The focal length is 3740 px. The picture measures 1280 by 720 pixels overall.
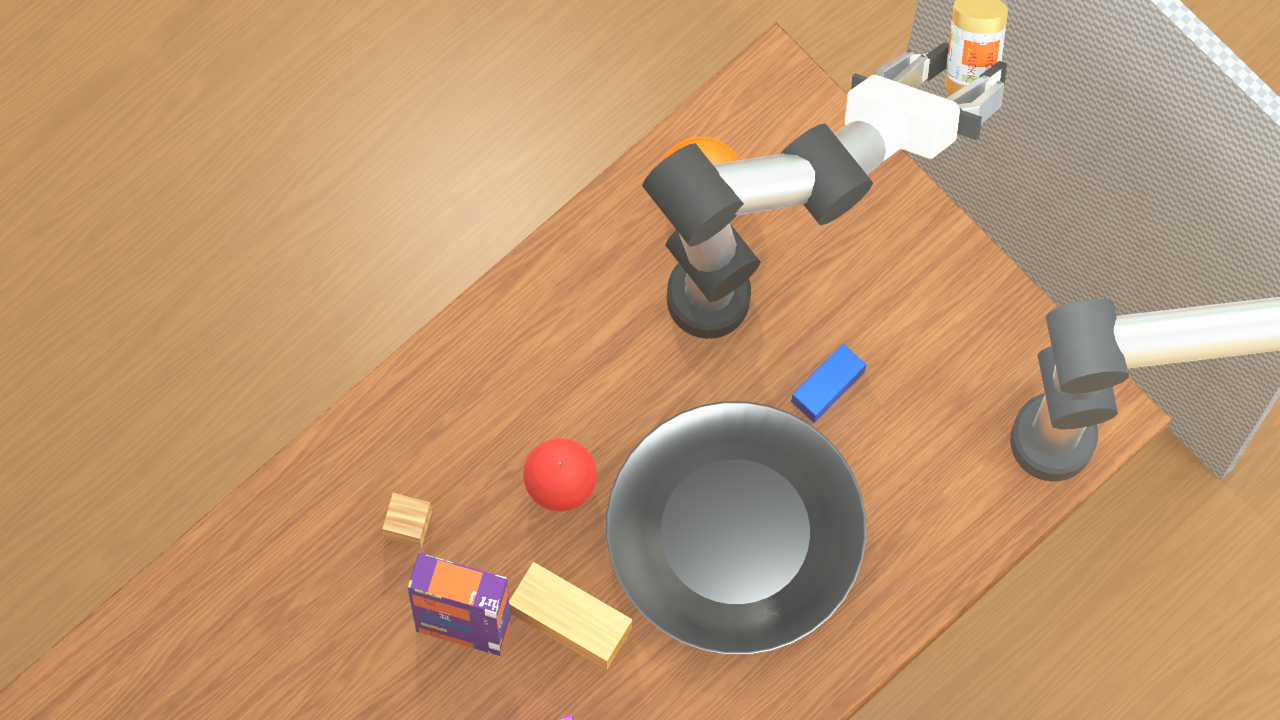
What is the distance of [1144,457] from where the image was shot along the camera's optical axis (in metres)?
4.340

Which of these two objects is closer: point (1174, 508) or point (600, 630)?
point (600, 630)

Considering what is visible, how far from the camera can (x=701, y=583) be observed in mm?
3447

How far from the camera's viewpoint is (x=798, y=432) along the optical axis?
3475 mm

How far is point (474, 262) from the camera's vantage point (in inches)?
173.12

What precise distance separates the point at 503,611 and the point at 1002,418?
52.0 cm

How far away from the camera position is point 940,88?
4.155m

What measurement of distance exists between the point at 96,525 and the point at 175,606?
2.902 feet

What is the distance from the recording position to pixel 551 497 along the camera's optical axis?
11.221 feet

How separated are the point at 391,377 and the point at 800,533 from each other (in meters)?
0.410

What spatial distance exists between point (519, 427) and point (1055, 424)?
515 millimetres

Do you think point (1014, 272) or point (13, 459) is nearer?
point (1014, 272)

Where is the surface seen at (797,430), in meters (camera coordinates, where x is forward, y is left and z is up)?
(3.475, -0.146, -0.065)

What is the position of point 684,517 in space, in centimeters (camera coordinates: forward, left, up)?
(346.5, -4.1, -14.6)

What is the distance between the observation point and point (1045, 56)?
150.85 inches

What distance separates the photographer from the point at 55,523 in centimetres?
430.0
